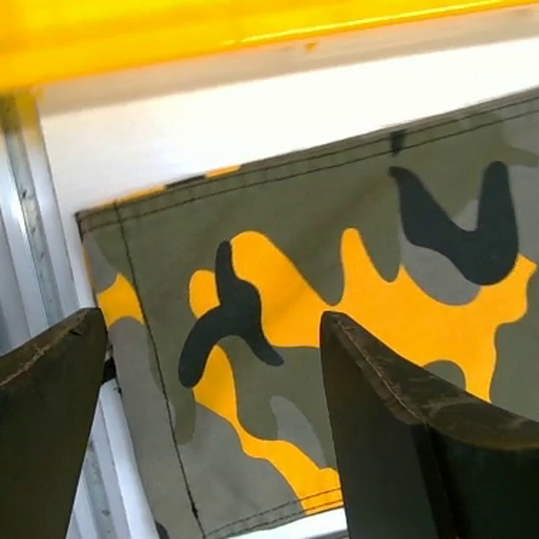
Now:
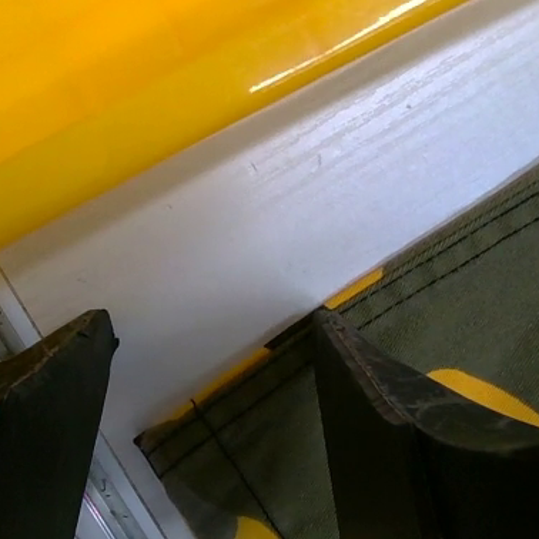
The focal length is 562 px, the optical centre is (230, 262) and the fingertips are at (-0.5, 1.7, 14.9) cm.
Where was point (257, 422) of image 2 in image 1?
[147, 222]
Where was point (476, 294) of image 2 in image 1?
[286, 197]
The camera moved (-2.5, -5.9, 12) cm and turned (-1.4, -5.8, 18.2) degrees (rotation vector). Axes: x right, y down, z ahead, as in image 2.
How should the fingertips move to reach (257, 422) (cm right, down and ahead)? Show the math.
Match in image 1: (147, 222)
Lens distortion: small
With the camera's turn undone = (147, 222) rotated by (1.4, 5.8, -18.2) degrees = (193, 228)
Disparity in y = 228 - 422 = -194 px
Pixels from centre = 228 - 262 = -34 px
Depth = (focal length · move down - pixels from centre · move ahead) / disparity = (562 · (-5.9) - (-34) · 12) / (-194) = (-3315.8 - (-408)) / (-194) = -2907.8 / (-194) = 15.0 cm
Right of the camera = (x - centre x) · depth / focal length = (257 - 230) · 15.0 / 562 = 0.7 cm
Down from the camera = (y - centre y) · depth / focal length = (422 - 262) · 15.0 / 562 = 4.3 cm
From the fingertips = (right, down, depth) - fingertips = (0.7, 4.3, 15.0) - (-0.5, 1.7, 14.9) = (1.2, 2.6, 0.1) cm
Between the fingers? maybe
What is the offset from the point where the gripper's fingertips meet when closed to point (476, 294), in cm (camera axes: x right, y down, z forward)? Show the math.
Match in image 1: (286, 197)
Lens distortion: small
With the camera's turn undone = (286, 197) rotated by (1.4, 5.8, -18.2) degrees = (318, 159)
Disparity in x = 318 - 476 = -158 px
Pixels from centre = 318 - 230 = 88 px
Depth = (focal length · move right - pixels from centre · move ahead) / disparity = (562 · (-2.5) - 88 · 12) / (-158) = (-1405 - 1056) / (-158) = -2461 / (-158) = 15.6 cm
Right of the camera = (x - centre x) · depth / focal length = (476 - 230) · 15.6 / 562 = 6.8 cm
Down from the camera = (y - centre y) · depth / focal length = (294 - 262) · 15.6 / 562 = 0.9 cm
From the fingertips = (right, down, depth) - fingertips = (6.8, 0.9, 15.6) - (-0.5, 1.7, 14.9) = (7.3, -0.8, 0.7) cm
Between the fingers? no
